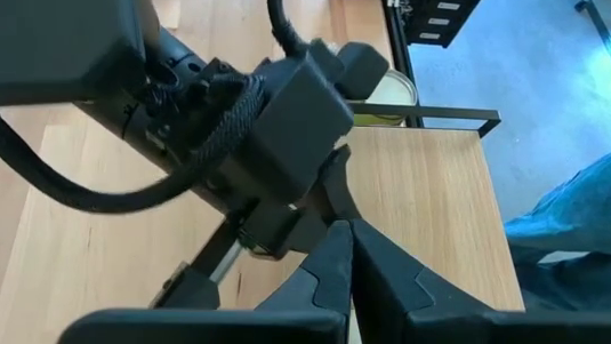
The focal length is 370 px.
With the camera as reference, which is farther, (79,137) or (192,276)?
(79,137)

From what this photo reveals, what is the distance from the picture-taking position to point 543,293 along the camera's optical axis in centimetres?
94.5

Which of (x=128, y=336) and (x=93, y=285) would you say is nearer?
(x=128, y=336)

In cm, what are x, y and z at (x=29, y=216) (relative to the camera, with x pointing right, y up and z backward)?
(-30.6, -4.9, -41.1)

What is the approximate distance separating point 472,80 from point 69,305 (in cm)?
193.8

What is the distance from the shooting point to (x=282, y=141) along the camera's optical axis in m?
0.131

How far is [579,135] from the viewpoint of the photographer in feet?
5.926

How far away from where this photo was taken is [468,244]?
0.315 m

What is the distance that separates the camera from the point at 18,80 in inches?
3.76

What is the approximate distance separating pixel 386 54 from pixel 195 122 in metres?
0.497

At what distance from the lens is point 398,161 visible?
0.340 meters

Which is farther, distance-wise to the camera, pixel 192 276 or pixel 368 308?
pixel 192 276

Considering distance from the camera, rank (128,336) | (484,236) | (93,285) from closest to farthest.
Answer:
(128,336)
(484,236)
(93,285)

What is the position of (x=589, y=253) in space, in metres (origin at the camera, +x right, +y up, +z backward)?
(0.668, -0.191, -0.849)

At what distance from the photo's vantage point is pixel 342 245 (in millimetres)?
86

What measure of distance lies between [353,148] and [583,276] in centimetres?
84.2

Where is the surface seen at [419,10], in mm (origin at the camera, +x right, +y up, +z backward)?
(246, 347, -789)

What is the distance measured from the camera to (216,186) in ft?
0.569

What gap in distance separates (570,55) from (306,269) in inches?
102.65

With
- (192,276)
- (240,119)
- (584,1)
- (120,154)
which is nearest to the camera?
(240,119)

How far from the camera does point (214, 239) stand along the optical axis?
181mm

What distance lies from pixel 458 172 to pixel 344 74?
0.654 feet

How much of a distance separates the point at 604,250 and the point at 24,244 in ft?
3.355
